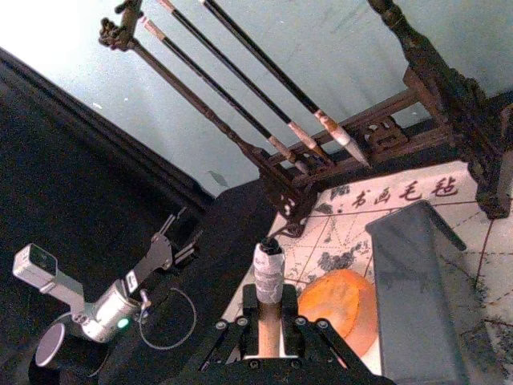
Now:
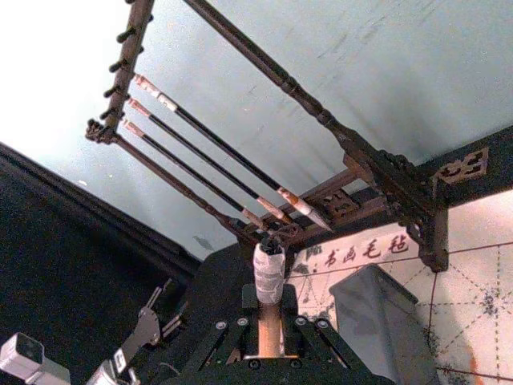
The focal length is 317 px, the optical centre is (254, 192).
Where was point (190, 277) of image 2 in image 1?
[202, 212]
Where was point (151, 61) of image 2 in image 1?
out of view
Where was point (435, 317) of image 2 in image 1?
[486, 266]
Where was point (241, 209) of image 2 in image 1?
[268, 136]
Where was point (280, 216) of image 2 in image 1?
[312, 145]
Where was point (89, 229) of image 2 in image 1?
[102, 155]
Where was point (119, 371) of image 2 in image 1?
[130, 291]
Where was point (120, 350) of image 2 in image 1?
[132, 271]
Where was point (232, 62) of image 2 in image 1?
out of view
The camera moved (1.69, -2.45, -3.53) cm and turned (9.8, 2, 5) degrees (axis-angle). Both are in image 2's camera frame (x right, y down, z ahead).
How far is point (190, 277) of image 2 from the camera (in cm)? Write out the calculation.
In image 1: (202, 212)
Lens distortion: small
With the camera's turn undone = (202, 212) rotated by (-9.8, -2, -5) degrees = (193, 273)
Shift in y = 273 - 277 = -4 px, too small to triangulate
Depth ≈ 104.0 cm
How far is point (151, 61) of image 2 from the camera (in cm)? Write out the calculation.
In image 1: out of view, so can't triangulate
Depth ≈ 45.2 cm
